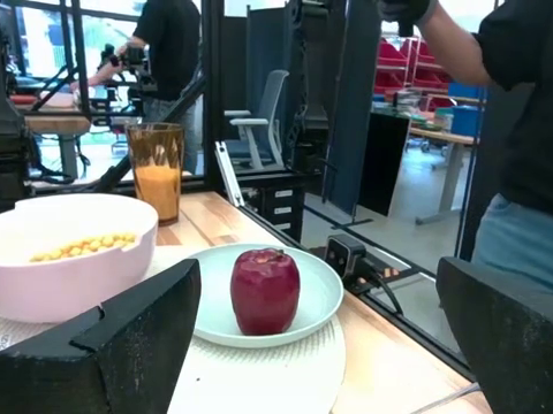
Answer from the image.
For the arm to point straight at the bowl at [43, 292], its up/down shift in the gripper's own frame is 11.6 cm down.
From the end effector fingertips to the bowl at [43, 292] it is 29.9 cm.
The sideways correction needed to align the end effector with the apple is 2.8 cm left.
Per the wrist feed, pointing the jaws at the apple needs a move down.
